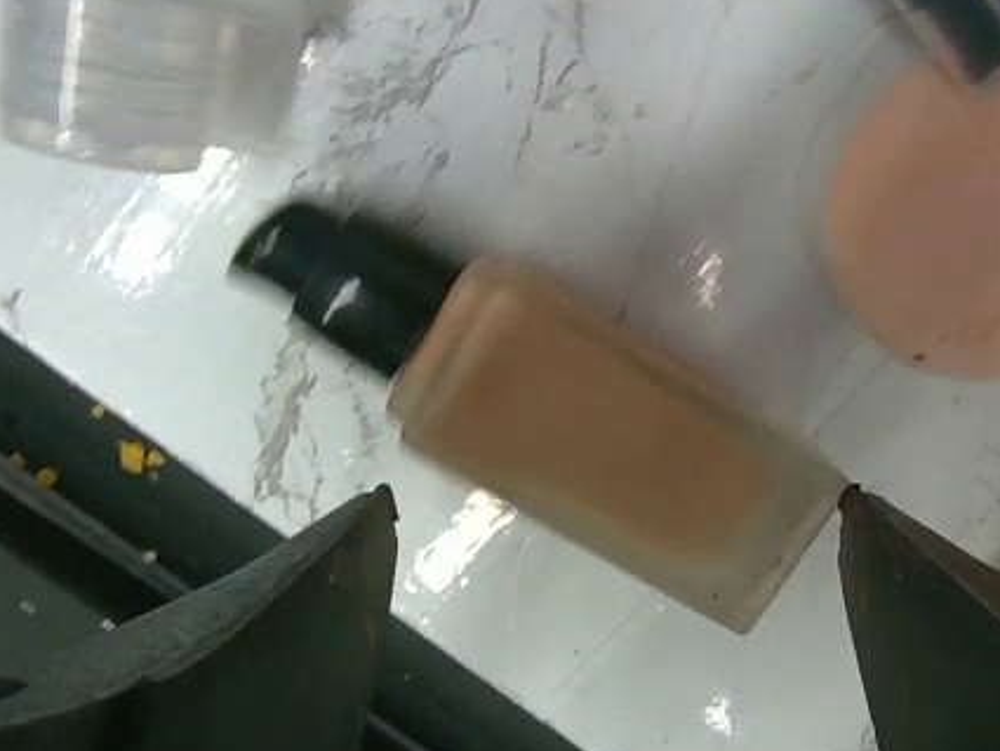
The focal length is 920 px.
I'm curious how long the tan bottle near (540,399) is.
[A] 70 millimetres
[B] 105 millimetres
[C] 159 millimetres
B
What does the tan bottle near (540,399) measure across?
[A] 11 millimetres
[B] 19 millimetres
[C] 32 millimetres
C
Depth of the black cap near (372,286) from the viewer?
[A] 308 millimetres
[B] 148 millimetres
B
